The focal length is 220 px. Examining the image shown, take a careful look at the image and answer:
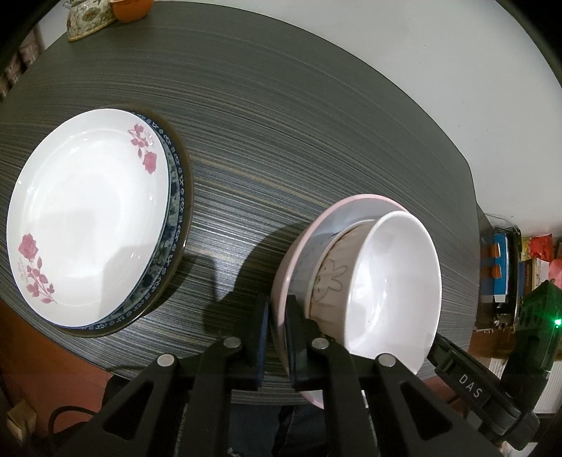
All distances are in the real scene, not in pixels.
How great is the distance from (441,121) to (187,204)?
585mm

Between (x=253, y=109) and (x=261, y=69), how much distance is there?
0.080 m

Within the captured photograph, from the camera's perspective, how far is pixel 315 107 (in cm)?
22.7

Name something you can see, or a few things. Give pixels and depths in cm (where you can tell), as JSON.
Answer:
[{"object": "white bowl", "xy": [397, 285], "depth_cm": 15.6}, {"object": "white rose-patterned plate", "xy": [88, 218]}, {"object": "pink-rimmed plate", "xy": [299, 253]}, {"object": "blue-patterned plate", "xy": [176, 197], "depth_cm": 13.3}, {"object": "rabbit-print bowl", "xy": [330, 281], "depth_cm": 10.1}]

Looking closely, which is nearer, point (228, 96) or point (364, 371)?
point (364, 371)

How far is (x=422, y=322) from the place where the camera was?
0.139 metres

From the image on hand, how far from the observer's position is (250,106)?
7.69 inches

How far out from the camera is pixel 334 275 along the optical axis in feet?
0.329

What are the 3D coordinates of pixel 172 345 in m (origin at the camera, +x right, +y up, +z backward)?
(-0.080, -0.079, -0.143)

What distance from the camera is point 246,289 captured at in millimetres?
171

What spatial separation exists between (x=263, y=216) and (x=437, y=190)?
332 mm

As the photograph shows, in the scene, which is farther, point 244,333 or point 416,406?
point 244,333

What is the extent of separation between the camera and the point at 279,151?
0.196 metres

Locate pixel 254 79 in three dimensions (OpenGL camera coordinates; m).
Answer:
(-0.026, 0.190, -0.203)

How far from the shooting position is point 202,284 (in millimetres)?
158

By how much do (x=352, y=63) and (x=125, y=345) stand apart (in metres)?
0.517

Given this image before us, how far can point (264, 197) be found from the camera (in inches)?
7.24

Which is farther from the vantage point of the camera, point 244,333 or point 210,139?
point 210,139
